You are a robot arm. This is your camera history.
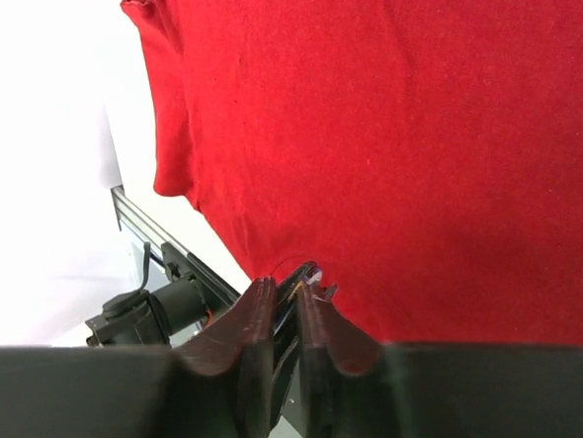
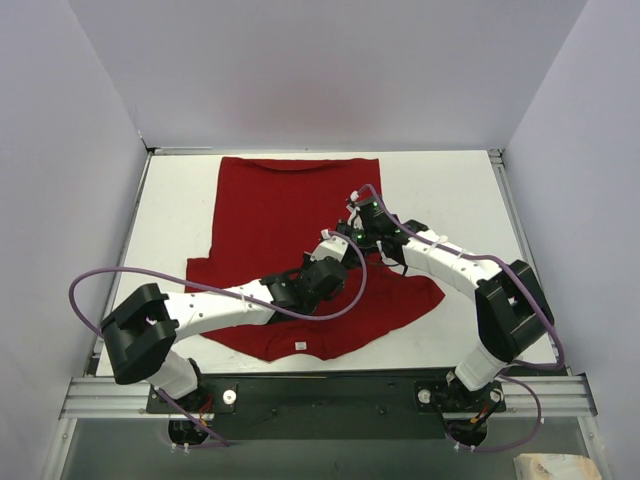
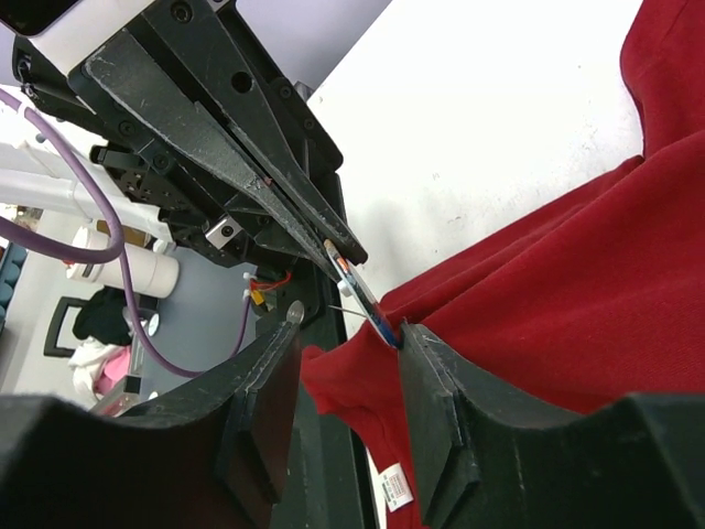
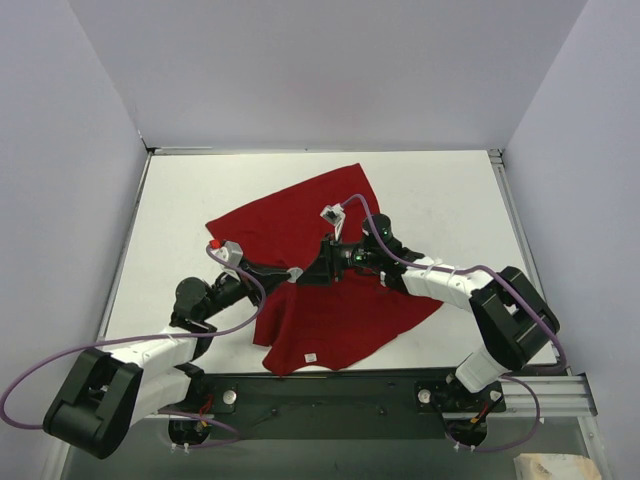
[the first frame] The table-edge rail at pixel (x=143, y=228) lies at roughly 64.1 cm from the camera.
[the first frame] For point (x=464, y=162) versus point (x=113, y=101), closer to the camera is point (x=464, y=162).
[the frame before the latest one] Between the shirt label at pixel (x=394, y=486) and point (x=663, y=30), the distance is 33.8 cm.
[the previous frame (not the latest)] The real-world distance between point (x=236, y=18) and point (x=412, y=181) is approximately 23.8 cm.
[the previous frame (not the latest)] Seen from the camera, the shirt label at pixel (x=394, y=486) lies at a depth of 30.1 cm.
